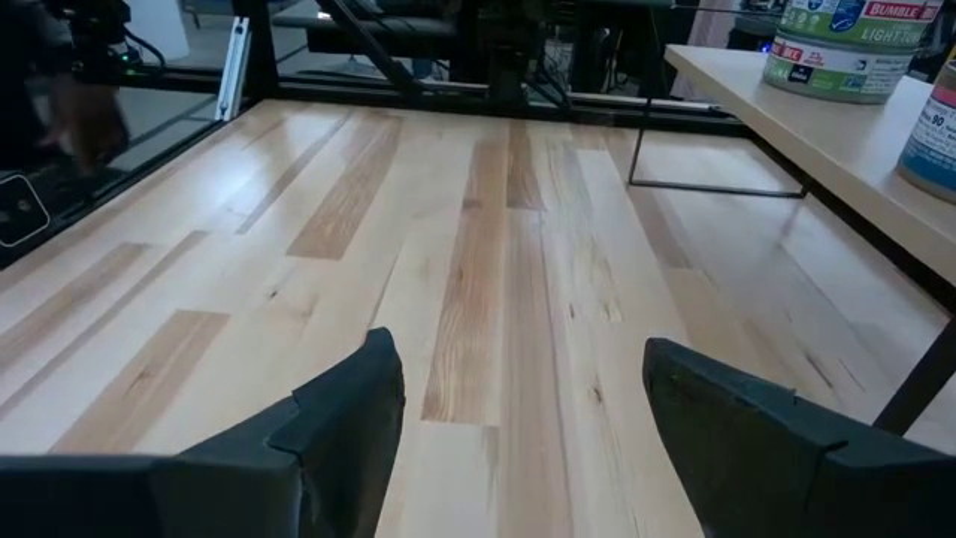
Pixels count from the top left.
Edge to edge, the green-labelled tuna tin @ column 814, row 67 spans 0.032 m.
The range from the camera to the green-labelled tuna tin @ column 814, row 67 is 0.320 m.
